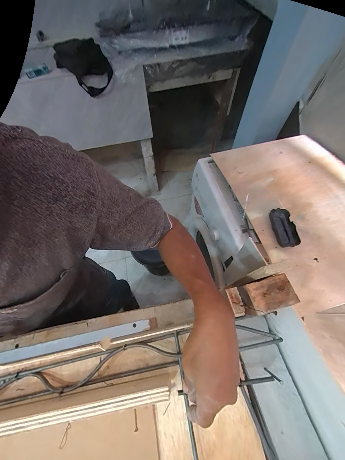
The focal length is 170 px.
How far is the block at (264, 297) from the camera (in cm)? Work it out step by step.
Edges: (243, 304), (293, 288)
True span ≈ 7.6 cm
Span in the image = sqrt((293 - 243)^2 + (304 - 288)^2) = 52 px
Depth = focal length * true span / span in the image = 170 * 7.6 / 52 = 24.8 cm
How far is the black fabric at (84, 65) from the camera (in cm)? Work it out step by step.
Edges: (55, 43), (107, 87)
True span ≈ 32.0 cm
Span in the image = sqrt((107 - 55)^2 + (87 - 43)^2) = 68 px
Depth = focal length * true span / span in the image = 170 * 32.0 / 68 = 80.0 cm
